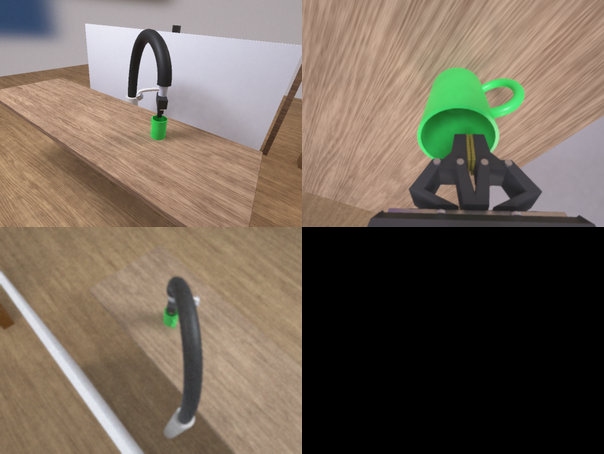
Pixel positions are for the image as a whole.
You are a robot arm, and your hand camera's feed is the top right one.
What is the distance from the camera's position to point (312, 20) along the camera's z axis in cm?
16.7

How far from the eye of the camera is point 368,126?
25.1 centimetres

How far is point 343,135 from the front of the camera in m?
0.263

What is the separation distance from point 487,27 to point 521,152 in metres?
0.226

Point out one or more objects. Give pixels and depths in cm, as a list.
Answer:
- mug (462, 121): 21.0 cm

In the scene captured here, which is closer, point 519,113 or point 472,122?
point 472,122

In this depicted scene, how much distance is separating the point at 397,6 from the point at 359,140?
0.742 ft

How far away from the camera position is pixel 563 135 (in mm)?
256

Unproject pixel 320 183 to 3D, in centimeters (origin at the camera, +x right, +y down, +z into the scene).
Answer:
(-31.4, 16.5, 34.6)

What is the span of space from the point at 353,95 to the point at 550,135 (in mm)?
328

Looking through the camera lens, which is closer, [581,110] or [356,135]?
[581,110]

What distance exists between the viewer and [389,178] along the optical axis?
1.085 feet

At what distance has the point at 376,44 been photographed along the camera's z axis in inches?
7.07

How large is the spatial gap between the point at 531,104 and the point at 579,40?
9.4 cm

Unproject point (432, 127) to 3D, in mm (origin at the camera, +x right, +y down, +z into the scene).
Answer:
(-24, 17, 173)

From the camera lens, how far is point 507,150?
10.96 inches

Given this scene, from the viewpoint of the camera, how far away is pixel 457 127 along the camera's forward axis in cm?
20.0

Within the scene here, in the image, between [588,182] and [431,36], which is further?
[588,182]
